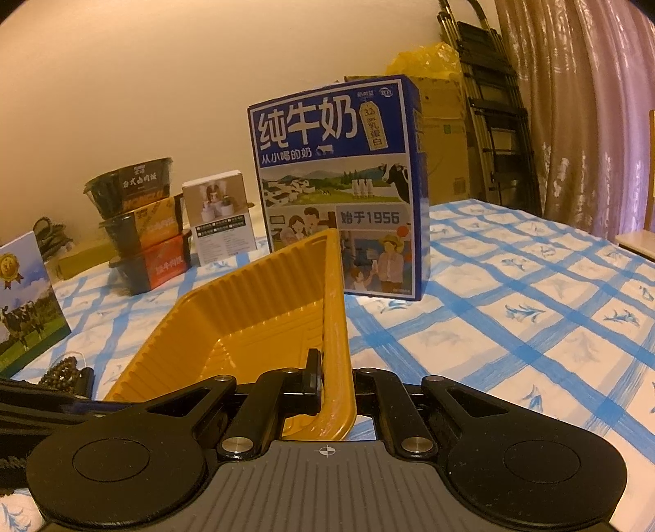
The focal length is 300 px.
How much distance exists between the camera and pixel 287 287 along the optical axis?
0.33 meters

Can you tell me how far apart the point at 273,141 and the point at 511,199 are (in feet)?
4.83

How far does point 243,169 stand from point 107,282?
2.356ft

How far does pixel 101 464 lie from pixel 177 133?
1.26m

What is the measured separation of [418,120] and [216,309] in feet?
1.07

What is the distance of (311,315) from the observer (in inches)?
12.00

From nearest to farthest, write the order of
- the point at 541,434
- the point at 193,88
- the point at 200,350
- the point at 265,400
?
the point at 541,434 < the point at 265,400 < the point at 200,350 < the point at 193,88

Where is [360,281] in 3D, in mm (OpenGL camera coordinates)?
(44, 2, -408)

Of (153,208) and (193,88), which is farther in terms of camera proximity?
(193,88)

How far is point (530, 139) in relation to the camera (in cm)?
130.6

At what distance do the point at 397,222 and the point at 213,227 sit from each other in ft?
1.37

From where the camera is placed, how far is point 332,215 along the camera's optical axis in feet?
1.27

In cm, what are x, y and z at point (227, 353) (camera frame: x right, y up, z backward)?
(-10.4, -7.4, -30.4)

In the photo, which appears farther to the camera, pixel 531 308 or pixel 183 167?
pixel 183 167

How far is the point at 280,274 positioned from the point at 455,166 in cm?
76.8

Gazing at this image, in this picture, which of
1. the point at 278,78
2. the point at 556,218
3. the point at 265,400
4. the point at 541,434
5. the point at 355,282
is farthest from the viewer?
the point at 556,218

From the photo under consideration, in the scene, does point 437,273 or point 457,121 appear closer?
point 437,273

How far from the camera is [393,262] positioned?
376 millimetres

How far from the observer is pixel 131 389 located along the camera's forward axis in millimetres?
199

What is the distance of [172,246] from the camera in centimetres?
58.5

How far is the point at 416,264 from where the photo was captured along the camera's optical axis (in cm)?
36.5

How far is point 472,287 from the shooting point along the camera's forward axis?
0.39 meters

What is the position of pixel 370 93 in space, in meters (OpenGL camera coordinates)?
(0.050, 0.216, -0.298)
